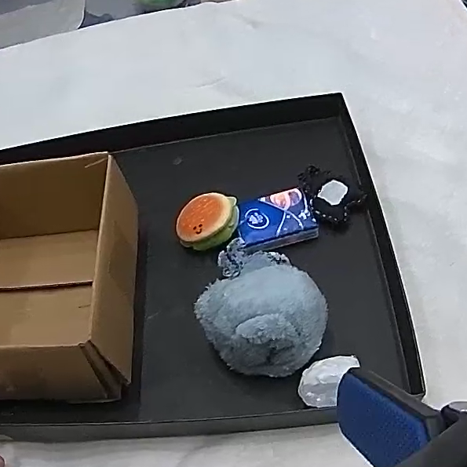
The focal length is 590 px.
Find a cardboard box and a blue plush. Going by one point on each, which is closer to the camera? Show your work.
Cardboard box: pixel (27, 285), depth: about 54.1 cm
Blue plush: pixel (262, 324), depth: about 39.3 cm
Compare the depths: 39.3 < 54.1
Closer to the camera: blue plush
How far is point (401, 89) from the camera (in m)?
0.627
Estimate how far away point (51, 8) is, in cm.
193.8
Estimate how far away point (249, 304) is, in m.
0.404
